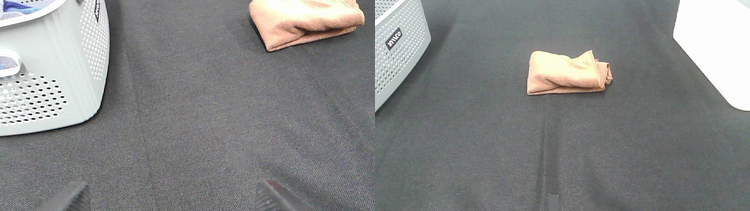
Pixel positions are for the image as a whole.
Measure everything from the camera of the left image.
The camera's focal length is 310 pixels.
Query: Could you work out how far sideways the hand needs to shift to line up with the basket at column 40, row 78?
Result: 15 cm to the left
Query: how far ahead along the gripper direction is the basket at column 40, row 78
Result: 27 cm
